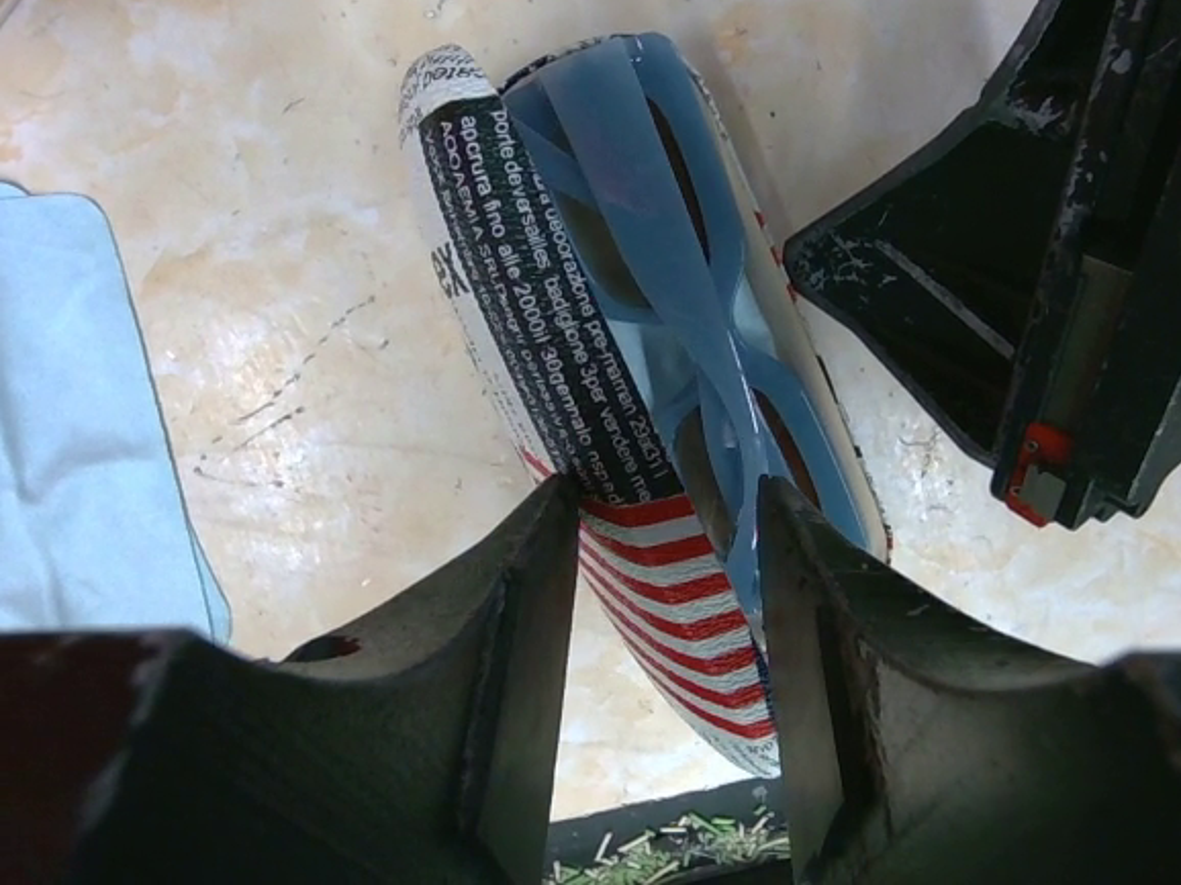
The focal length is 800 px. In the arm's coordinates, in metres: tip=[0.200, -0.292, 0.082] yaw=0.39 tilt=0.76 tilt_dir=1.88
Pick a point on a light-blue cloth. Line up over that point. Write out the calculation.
Light-blue cloth: pixel (97, 538)
Spot straight below the gripper: (669, 498)
Error right in the image ≈ -0.149 m
Error up in the image ≈ -0.026 m
Image right, in the arm's axes = (cos(yaw), sin(yaw)) = (cos(0.39), sin(0.39)) = (0.925, 0.380)
Image up, in the arm's axes = (-sin(yaw), cos(yaw)) = (-0.380, 0.925)
Move = error right × image right + error up × image up = -0.149 × (0.925, 0.380) + (-0.026) × (-0.380, 0.925) = (-0.128, -0.081) m
Target = tip + move = (0.200, -0.292) + (-0.128, -0.081) = (0.072, -0.373) m
Distance to move = √((-0.128)² + (-0.081)²) = 0.151 m
Lined up to begin with (within 0.02 m)? 0.151 ≥ 0.02, so no
